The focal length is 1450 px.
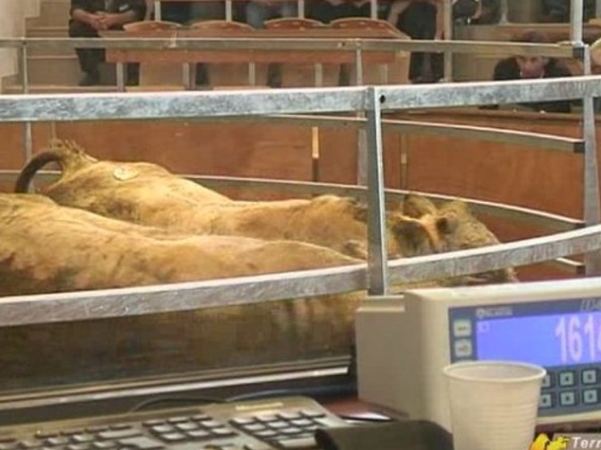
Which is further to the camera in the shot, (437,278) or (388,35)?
(388,35)

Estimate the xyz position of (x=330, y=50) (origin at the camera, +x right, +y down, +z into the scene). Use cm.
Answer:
(11, -62, 511)

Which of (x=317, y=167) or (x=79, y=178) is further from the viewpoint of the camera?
(x=317, y=167)

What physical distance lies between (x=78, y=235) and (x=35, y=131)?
309cm

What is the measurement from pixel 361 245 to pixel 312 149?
303cm

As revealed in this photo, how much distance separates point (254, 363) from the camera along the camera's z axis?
2077 millimetres

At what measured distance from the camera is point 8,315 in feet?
5.24

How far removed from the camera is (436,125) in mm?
3848

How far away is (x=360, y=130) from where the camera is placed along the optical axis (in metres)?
3.95

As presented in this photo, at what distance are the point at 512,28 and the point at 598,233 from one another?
18.2 feet

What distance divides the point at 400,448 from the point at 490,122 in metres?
4.38

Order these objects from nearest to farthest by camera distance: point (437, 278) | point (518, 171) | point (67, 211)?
point (437, 278), point (67, 211), point (518, 171)

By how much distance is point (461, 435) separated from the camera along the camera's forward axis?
1317mm

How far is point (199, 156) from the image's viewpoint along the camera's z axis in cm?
550

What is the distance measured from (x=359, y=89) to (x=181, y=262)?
654 millimetres

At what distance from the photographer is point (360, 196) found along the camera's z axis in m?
3.43

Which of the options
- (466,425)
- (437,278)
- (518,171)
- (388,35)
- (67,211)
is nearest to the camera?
(466,425)

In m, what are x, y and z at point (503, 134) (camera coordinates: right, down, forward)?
(0.49, -0.22, 3.53)

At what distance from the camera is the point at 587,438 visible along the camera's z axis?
129 centimetres

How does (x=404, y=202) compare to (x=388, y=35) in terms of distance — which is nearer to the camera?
(x=404, y=202)

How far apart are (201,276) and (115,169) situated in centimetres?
133

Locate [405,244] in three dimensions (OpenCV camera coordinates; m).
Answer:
(0.18, 0.03, 2.43)

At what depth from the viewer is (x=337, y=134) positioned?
17.7 feet
